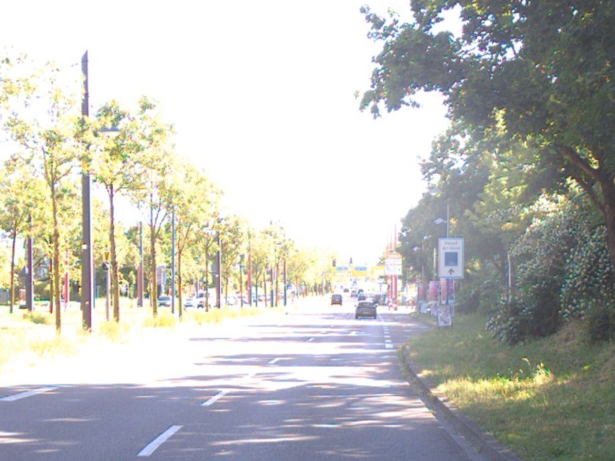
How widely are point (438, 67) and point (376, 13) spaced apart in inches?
96.9

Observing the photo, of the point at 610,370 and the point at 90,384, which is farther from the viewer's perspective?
the point at 90,384

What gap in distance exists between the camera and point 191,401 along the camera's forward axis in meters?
19.1

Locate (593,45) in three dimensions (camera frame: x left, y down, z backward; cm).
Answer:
(-302, -186, -1361)

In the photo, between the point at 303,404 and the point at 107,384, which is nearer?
the point at 303,404

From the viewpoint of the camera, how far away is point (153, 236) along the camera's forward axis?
53.4m

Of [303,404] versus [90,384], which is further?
[90,384]

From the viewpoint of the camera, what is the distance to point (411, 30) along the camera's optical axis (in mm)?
24265

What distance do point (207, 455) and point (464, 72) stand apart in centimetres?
1242

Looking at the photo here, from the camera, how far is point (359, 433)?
14846 mm

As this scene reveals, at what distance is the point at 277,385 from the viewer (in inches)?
890

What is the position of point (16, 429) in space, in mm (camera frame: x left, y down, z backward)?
(3422, 2227, -14864)

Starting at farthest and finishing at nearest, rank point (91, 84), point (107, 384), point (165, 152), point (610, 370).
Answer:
point (165, 152), point (91, 84), point (107, 384), point (610, 370)

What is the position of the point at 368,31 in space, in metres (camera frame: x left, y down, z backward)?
(-1.18, -3.68, -24.95)

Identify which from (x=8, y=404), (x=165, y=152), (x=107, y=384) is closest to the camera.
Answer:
(x=8, y=404)

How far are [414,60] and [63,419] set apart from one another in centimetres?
1150

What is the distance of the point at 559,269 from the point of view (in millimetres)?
33073

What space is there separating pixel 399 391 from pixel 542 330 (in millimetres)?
12887

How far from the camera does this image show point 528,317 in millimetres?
32765

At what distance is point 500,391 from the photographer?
18.6m

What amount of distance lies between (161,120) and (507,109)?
22547 millimetres

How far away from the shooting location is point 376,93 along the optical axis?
25728 mm

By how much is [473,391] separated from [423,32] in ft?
23.9
